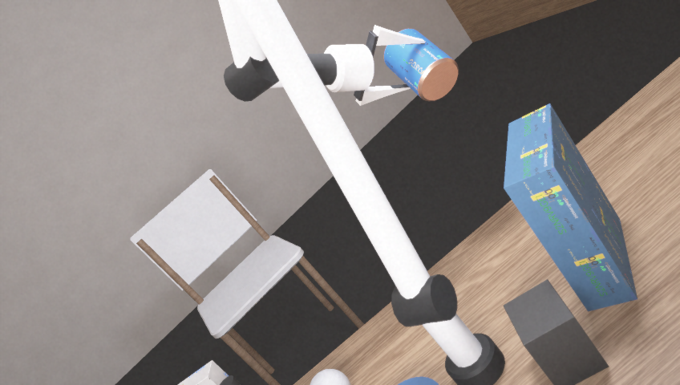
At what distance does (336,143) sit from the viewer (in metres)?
0.585

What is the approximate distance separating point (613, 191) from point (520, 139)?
253mm

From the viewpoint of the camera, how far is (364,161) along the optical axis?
0.601 meters

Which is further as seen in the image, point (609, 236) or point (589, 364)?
point (609, 236)

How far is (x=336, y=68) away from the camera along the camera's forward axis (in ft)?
2.354

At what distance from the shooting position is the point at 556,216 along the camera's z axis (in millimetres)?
576

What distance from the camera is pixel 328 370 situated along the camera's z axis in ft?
2.592

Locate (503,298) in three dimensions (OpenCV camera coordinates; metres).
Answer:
(0.243, 0.157, 0.755)

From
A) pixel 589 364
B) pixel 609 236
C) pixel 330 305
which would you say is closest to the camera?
pixel 589 364

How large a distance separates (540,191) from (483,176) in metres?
1.922

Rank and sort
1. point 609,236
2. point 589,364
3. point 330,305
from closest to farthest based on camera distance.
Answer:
point 589,364
point 609,236
point 330,305

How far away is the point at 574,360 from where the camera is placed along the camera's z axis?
55.9 centimetres

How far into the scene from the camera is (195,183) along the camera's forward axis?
2096 mm

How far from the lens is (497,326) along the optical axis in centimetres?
72.0

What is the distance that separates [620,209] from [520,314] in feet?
0.922

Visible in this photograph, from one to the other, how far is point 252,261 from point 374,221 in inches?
62.62

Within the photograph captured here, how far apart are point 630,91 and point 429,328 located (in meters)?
2.022

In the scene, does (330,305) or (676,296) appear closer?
(676,296)

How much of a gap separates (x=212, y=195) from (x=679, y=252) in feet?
5.832

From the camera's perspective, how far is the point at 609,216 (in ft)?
2.224

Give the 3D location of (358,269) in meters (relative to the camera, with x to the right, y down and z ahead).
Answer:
(0.089, 0.380, 2.507)

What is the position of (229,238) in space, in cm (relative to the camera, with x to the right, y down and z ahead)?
(-46.7, 19.5, 216.4)
